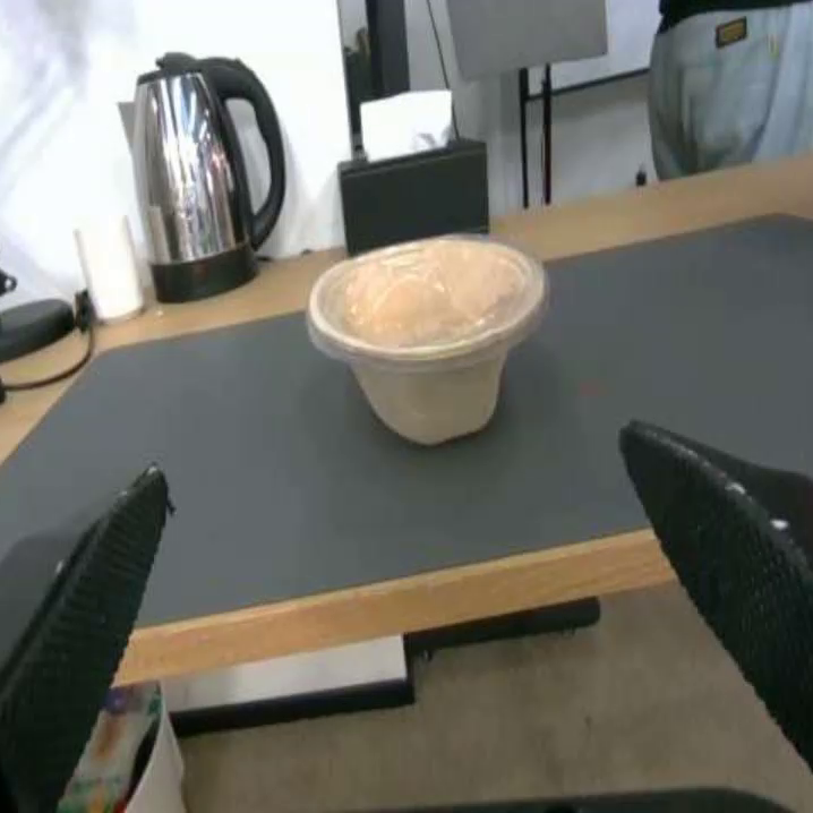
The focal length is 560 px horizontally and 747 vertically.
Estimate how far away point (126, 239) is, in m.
0.70
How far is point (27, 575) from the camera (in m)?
0.09
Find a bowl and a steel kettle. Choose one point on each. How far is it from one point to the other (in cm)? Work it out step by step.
Bowl: at (425, 318), depth ≈ 41.3 cm
Steel kettle: at (206, 228), depth ≈ 71.6 cm
Difference across the image ≈ 27.1 cm
Depth difference = 71.6 - 41.3 = 30.3 cm
Distance = √(difference across the image² + depth difference²) = √(27.1² + 30.3²) = 40.7 cm
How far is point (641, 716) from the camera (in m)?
1.19
